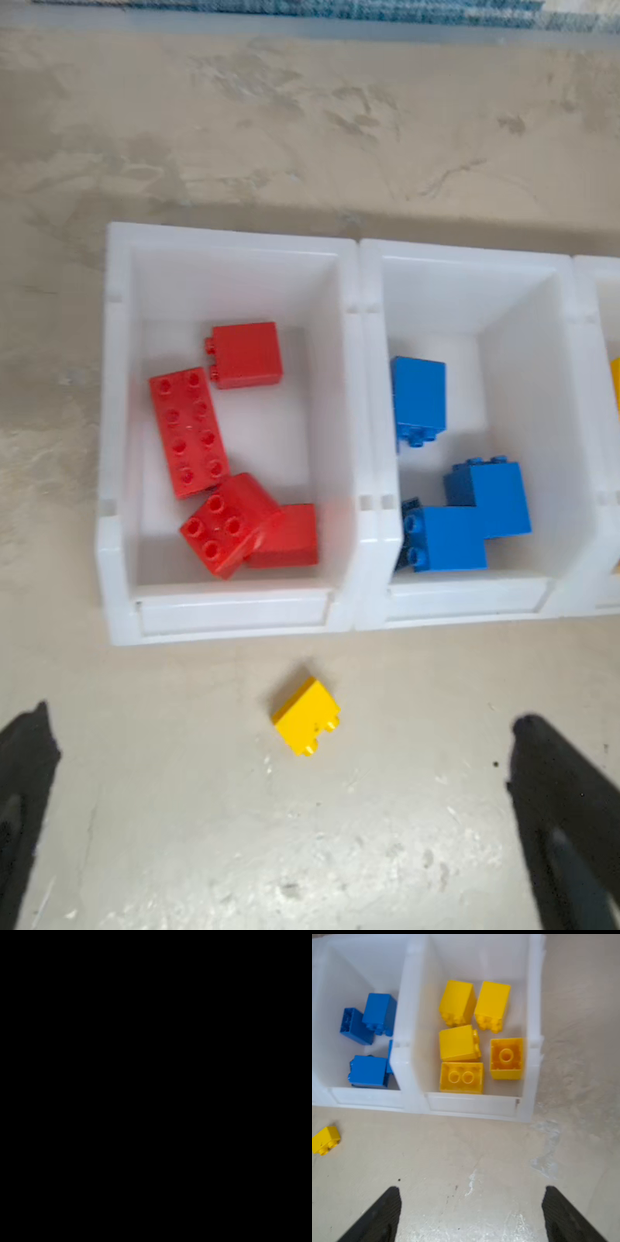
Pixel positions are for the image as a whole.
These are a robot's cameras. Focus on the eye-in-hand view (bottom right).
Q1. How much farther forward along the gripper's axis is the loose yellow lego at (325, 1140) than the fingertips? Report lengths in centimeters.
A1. 13.8 centimeters

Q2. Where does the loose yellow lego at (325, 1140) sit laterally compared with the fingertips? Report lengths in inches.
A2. left 7.4 inches

